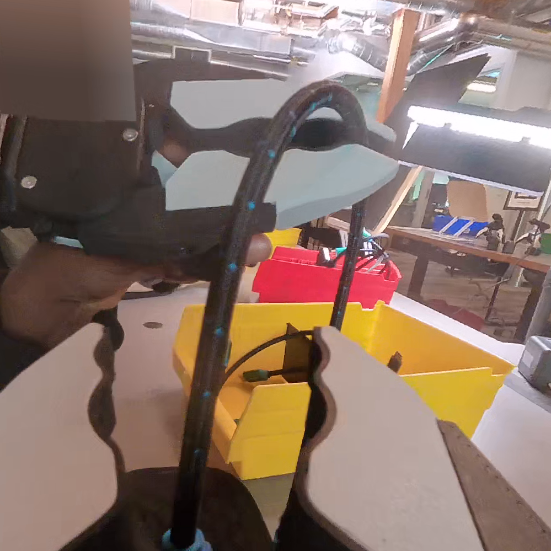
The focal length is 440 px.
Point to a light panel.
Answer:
(486, 129)

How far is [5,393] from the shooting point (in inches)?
3.37

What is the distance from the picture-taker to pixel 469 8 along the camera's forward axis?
5284mm

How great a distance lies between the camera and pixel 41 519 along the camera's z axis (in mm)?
59

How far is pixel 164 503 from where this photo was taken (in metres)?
0.299

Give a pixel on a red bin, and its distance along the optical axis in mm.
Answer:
[319,280], 949 mm

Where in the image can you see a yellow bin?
(428, 383)

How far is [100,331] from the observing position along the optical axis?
11.4 cm

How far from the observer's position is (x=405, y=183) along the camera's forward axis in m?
1.195

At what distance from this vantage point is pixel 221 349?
0.106 meters

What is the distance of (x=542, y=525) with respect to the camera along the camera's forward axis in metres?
0.071

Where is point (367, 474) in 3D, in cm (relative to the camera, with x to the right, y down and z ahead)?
(1.6, 3.6, 7.7)

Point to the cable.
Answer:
(233, 263)
